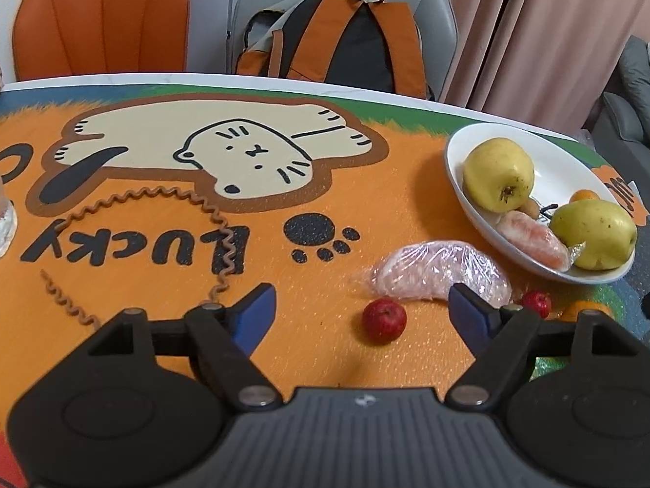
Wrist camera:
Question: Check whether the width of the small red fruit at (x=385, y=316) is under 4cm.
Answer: yep

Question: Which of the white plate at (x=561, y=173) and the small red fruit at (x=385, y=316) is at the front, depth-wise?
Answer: small red fruit

